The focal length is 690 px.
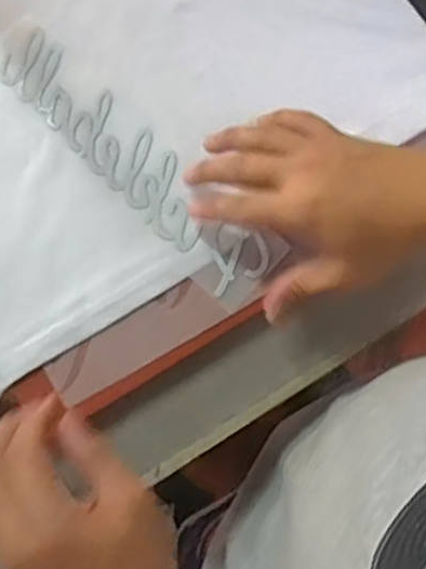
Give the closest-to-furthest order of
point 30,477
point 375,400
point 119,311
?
point 30,477 → point 375,400 → point 119,311

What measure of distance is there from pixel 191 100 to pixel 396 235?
0.651ft

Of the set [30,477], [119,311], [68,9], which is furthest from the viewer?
[68,9]

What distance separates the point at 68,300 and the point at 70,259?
2.9cm

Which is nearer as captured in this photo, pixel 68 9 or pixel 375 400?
pixel 375 400

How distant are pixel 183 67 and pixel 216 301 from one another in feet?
0.600

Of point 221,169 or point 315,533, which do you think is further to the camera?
point 221,169

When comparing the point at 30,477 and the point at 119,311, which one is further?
the point at 119,311

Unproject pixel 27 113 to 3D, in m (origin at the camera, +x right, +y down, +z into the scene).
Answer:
(-0.134, -0.124, 0.488)

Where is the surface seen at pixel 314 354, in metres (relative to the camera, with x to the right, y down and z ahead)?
(0.071, 0.049, 0.496)

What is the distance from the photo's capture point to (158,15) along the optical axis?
52.2 centimetres

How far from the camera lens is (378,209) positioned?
39.5cm

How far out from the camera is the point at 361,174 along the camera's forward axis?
40.2cm

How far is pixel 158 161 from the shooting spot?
493 millimetres

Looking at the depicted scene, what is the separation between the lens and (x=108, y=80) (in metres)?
0.504

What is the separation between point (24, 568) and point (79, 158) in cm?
27.1

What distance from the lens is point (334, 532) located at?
1.145 ft

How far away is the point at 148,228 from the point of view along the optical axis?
0.481m

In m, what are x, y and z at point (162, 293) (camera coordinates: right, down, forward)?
(-0.035, 0.006, 0.473)

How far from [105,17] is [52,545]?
375 mm

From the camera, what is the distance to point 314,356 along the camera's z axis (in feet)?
1.627

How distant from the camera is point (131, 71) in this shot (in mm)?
509

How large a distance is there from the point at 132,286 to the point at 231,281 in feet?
0.224
